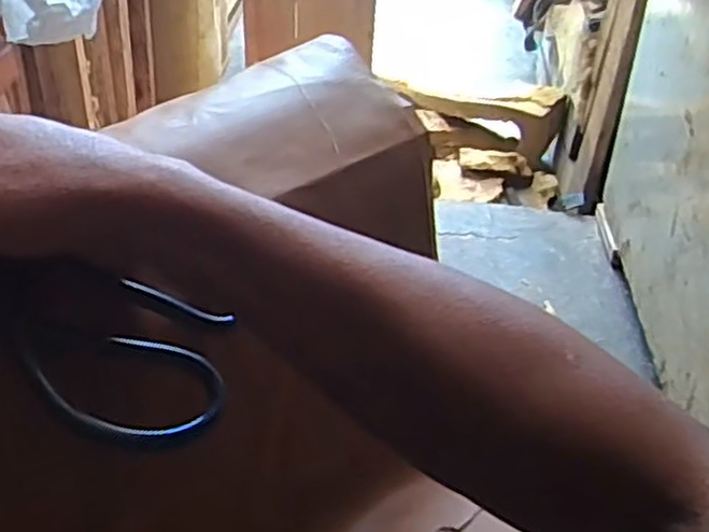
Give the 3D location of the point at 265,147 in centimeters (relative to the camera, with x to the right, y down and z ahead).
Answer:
(-5.1, -6.8, 43.3)

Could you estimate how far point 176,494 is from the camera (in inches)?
16.69

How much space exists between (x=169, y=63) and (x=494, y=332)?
4.694ft

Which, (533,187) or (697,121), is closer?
(697,121)

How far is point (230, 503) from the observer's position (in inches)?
18.07

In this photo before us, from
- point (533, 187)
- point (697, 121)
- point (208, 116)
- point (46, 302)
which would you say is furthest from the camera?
point (533, 187)

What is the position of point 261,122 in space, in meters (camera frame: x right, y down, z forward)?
(-0.053, -0.084, 0.439)

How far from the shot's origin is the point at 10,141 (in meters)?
0.296

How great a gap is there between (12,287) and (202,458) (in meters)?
0.149

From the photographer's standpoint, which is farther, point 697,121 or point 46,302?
point 697,121

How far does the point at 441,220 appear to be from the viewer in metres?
1.268

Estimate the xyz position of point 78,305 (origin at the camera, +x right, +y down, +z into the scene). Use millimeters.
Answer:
(-126, 17, 357)

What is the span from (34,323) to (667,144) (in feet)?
2.734

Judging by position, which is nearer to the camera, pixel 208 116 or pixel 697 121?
pixel 208 116

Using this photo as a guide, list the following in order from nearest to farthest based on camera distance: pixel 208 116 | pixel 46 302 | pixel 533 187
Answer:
1. pixel 46 302
2. pixel 208 116
3. pixel 533 187

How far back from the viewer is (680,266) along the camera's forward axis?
896 mm

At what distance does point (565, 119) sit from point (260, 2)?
644mm

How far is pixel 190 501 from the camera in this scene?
435mm

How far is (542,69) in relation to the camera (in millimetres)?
1897

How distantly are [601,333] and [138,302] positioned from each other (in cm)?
86.6

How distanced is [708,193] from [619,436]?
0.623 meters

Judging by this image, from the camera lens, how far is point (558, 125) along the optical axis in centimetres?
155.2

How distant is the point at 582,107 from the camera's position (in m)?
1.395
